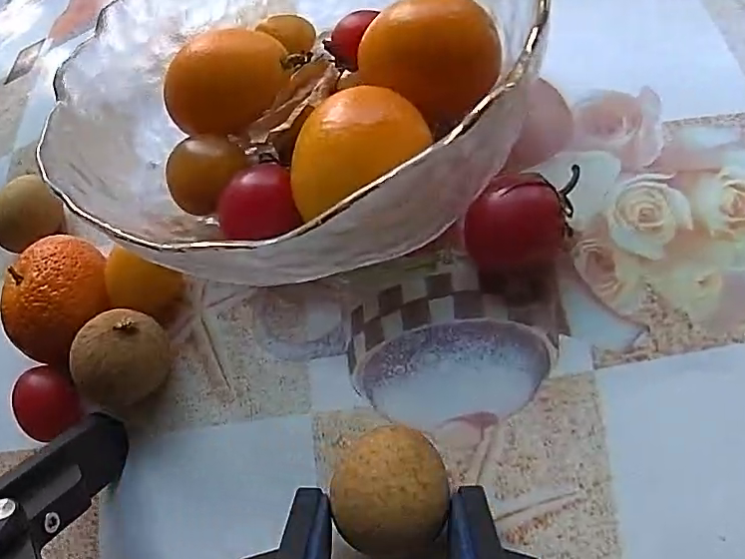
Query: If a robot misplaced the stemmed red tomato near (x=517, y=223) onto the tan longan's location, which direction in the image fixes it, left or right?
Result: right
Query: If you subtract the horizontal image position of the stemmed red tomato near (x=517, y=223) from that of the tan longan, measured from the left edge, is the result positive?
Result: no
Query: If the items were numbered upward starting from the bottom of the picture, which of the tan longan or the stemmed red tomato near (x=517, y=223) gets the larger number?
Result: the stemmed red tomato
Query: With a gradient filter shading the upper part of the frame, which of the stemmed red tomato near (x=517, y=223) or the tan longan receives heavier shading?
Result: the stemmed red tomato
